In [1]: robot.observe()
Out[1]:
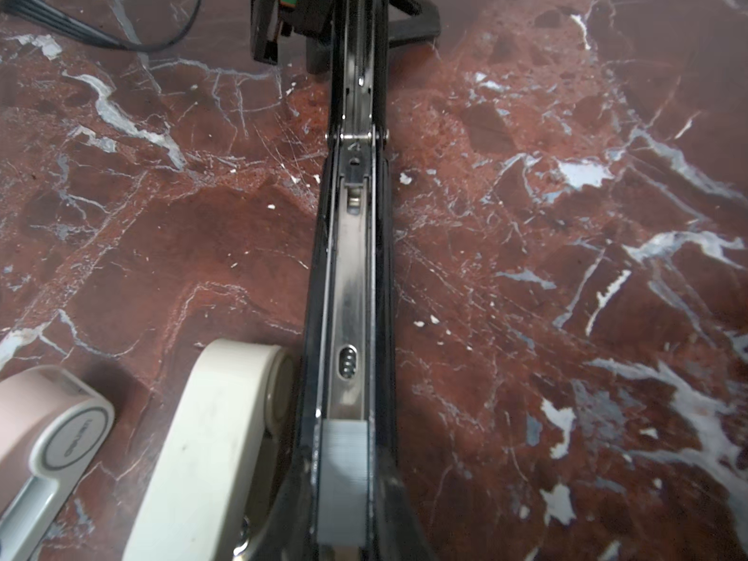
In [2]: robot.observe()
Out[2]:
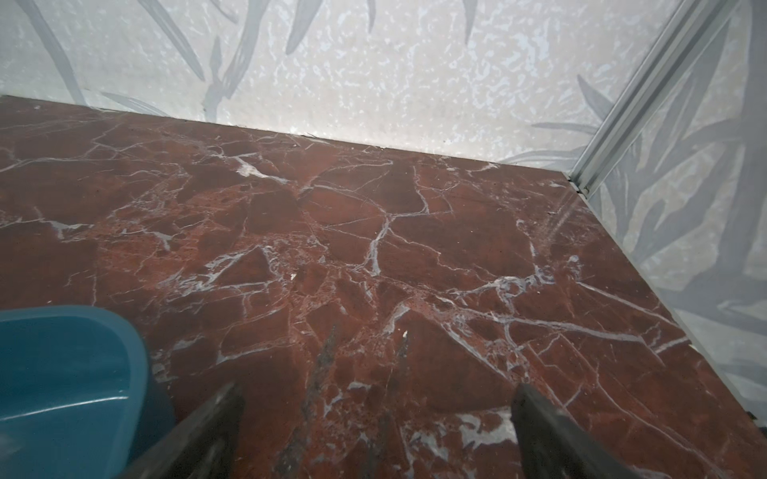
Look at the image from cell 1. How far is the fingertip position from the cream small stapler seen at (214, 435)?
0.035 m, roughly.

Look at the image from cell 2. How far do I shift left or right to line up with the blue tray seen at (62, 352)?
Just about 0.144 m to the left.

